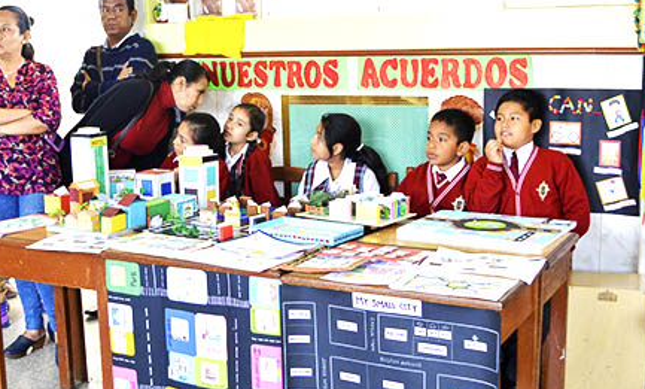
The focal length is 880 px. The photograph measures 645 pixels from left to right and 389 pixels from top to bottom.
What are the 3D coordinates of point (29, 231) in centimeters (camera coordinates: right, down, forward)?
(-110, 14, 327)

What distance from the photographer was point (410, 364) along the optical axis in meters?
2.52

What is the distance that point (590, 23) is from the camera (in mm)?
3570

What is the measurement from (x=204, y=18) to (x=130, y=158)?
844 mm

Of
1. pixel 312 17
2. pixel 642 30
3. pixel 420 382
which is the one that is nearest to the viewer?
pixel 420 382

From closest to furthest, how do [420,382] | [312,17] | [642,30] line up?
[420,382] < [642,30] < [312,17]

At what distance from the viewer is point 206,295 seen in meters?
2.79

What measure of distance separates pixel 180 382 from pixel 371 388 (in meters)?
0.69

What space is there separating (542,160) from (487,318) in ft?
4.59

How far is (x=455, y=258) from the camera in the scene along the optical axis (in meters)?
2.74

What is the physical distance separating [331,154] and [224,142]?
24.6 inches

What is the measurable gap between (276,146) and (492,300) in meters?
2.18

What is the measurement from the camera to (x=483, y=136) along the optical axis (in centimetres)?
384

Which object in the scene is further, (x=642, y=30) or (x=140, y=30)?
(x=140, y=30)

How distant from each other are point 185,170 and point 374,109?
3.21 feet

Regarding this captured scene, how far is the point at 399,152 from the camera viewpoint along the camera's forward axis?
13.3ft

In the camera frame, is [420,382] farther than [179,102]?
No

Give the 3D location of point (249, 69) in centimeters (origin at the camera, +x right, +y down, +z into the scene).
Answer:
(-36, -62, 434)

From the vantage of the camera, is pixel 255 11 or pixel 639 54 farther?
pixel 255 11

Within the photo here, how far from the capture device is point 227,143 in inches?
169

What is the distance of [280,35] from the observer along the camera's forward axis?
423 cm

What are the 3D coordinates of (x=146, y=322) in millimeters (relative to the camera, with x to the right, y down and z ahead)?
(-587, 428, 2925)

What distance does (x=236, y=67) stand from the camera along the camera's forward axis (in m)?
4.37
